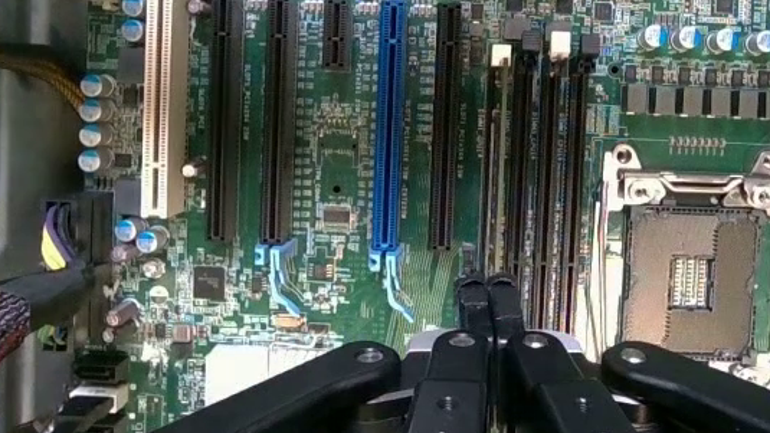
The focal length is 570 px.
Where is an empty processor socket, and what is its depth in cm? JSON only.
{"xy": [695, 272], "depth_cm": 21.3}
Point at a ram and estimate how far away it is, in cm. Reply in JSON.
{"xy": [495, 174], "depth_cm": 21.1}
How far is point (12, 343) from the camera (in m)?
0.140
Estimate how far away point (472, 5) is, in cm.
21.1
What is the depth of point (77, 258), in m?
0.170
